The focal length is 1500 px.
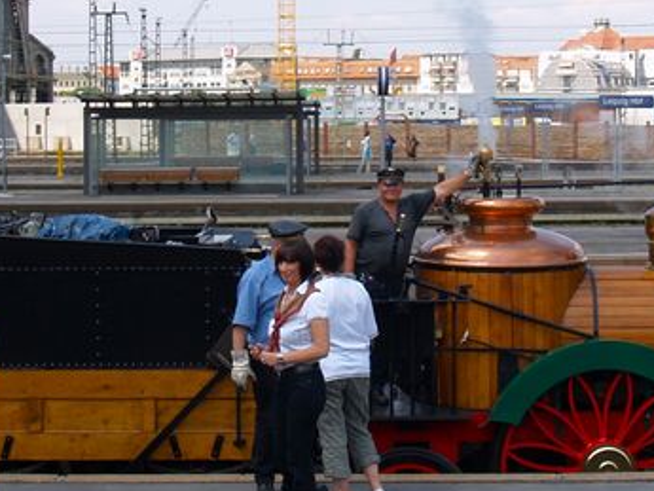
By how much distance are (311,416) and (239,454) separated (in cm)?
189

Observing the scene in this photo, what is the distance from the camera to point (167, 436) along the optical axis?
9590mm

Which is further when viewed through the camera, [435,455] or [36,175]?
[36,175]

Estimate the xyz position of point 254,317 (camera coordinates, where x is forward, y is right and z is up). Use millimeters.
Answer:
(8576, -411, -408)

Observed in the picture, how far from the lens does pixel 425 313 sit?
9632 millimetres

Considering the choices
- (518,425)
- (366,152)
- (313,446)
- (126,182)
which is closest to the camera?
(313,446)

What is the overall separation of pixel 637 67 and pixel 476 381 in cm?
6960

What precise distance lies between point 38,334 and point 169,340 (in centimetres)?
83

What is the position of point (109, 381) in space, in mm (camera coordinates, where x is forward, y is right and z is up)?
(9560, -1383, -862)

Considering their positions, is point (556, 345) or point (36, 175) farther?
point (36, 175)

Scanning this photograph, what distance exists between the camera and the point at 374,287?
9.60 metres

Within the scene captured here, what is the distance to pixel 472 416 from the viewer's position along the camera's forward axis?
955 centimetres

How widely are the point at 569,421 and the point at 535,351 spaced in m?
0.49

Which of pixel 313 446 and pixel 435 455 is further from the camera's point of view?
pixel 435 455

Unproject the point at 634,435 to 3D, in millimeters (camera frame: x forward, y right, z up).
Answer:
(9559, 1939, -1192)

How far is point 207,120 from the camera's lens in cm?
3715

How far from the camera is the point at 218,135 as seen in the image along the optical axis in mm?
37419

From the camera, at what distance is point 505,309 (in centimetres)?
949

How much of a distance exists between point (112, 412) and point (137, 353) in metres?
0.41

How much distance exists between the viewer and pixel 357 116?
74073 mm

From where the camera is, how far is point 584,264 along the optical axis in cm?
989

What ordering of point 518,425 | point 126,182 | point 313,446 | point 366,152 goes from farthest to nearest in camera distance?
point 366,152 → point 126,182 → point 518,425 → point 313,446

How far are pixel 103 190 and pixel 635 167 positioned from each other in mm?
22469
